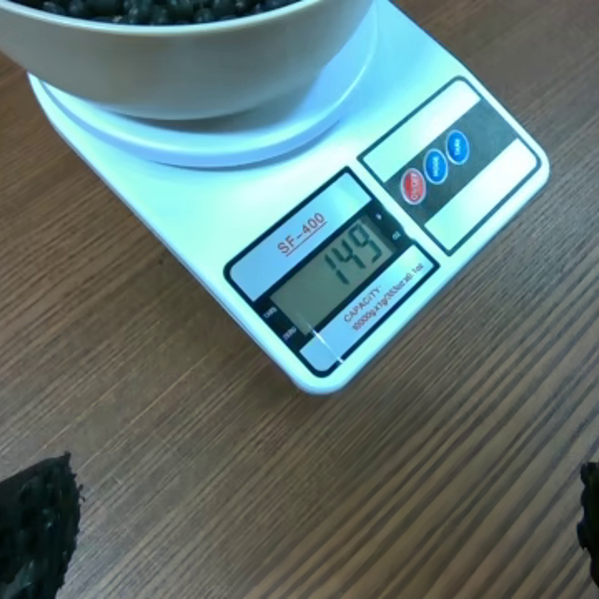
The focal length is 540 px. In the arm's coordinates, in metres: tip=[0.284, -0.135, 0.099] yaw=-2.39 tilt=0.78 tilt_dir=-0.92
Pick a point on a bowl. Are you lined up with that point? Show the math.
Bowl: at (160, 72)
Spot straight below the gripper: (308, 484)
Error right in the image ≈ -0.047 m
Error up in the image ≈ 0.106 m
Image right, in the arm's axes = (cos(yaw), sin(yaw)) = (cos(-2.39), sin(-2.39)) = (-0.731, -0.683)
Image up, in the arm's axes = (-sin(yaw), cos(yaw)) = (0.683, -0.731)
Move = error right * image right + error up * image up = -0.047 * (-0.731, -0.683) + 0.106 * (0.683, -0.731) = (0.107, -0.045) m
New position = tip + move = (0.284, -0.135) + (0.107, -0.045) = (0.391, -0.180) m
Length of the move = sqrt(0.107^2 + (-0.045)^2) = 0.116 m
Lined up (within 0.02 m)? 0.116 >= 0.02, so no
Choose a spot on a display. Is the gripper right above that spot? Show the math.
Display: at (360, 250)
Spot straight below the gripper: (308, 484)
Error right in the image ≈ 0.017 m
Error up in the image ≈ 0.087 m
Image right, in the arm's axes = (cos(yaw), sin(yaw)) = (cos(-2.39), sin(-2.39)) = (-0.731, -0.683)
Image up, in the arm's axes = (-sin(yaw), cos(yaw)) = (0.683, -0.731)
Move = error right * image right + error up * image up = 0.017 * (-0.731, -0.683) + 0.087 * (0.683, -0.731) = (0.047, -0.075) m
New position = tip + move = (0.284, -0.135) + (0.047, -0.075) = (0.331, -0.210) m
Length of the move = sqrt(0.047^2 + (-0.075)^2) = 0.089 m
Lined up (within 0.02 m)? 0.089 >= 0.02, so no
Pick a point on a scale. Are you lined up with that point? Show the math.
Scale: at (326, 198)
Spot straight below the gripper: (308, 484)
Error right in the image ≈ 0.003 m
Error up in the image ≈ 0.108 m
Image right, in the arm's axes = (cos(yaw), sin(yaw)) = (cos(-2.39), sin(-2.39)) = (-0.731, -0.683)
Image up, in the arm's axes = (-sin(yaw), cos(yaw)) = (0.683, -0.731)
Move = error right * image right + error up * image up = 0.003 * (-0.731, -0.683) + 0.108 * (0.683, -0.731) = (0.072, -0.081) m
New position = tip + move = (0.284, -0.135) + (0.072, -0.081) = (0.356, -0.216) m
Length of the move = sqrt(0.072^2 + (-0.081)^2) = 0.108 m
Lined up (within 0.02 m)? 0.108 >= 0.02, so no
